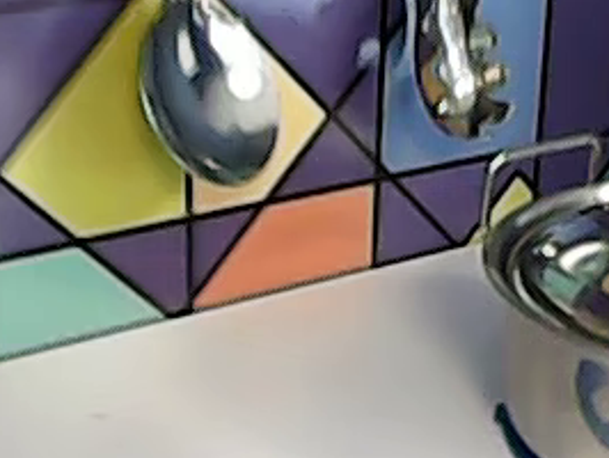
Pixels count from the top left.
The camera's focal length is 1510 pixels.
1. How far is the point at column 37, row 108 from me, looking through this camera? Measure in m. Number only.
0.344
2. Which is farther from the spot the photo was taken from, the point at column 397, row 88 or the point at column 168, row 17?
point at column 397, row 88
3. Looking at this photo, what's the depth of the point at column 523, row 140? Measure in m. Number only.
0.439
